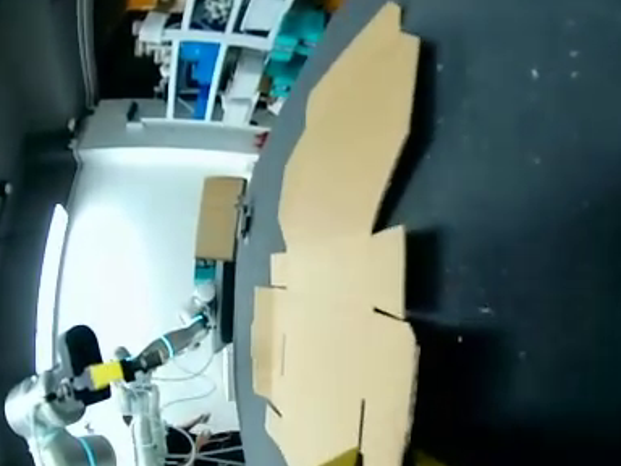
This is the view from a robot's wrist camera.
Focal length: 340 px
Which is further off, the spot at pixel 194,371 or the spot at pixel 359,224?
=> spot at pixel 194,371
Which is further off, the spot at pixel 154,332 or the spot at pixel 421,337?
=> spot at pixel 154,332
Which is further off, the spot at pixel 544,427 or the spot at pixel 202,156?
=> spot at pixel 202,156
